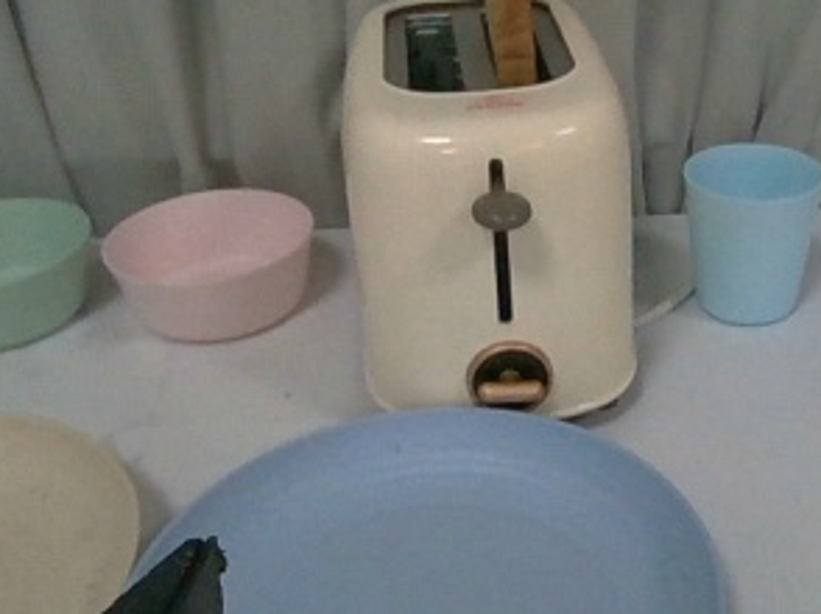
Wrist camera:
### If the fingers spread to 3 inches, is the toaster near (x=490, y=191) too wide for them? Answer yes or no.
Yes.

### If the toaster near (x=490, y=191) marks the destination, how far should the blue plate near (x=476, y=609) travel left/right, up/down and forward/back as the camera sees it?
0.2 inches right, 6.6 inches up and 1.0 inches forward.

